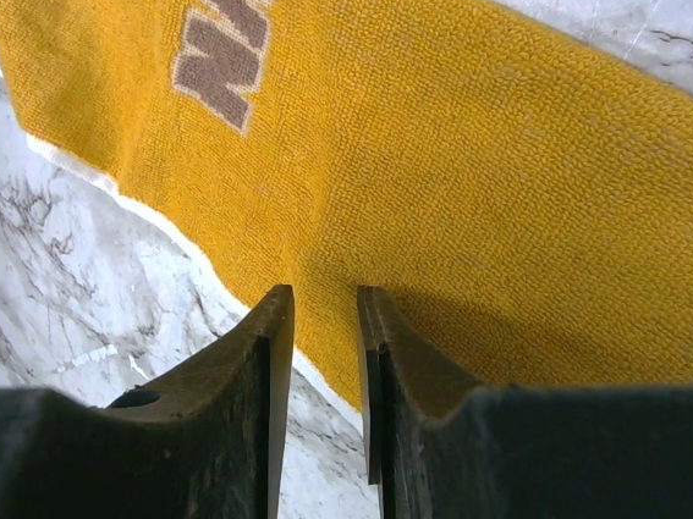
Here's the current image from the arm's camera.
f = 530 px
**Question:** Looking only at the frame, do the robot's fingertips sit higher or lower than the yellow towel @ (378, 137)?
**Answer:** lower

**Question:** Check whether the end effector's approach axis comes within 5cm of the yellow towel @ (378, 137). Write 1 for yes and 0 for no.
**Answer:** 1

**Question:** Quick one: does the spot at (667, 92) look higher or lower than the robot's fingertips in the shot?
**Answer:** higher

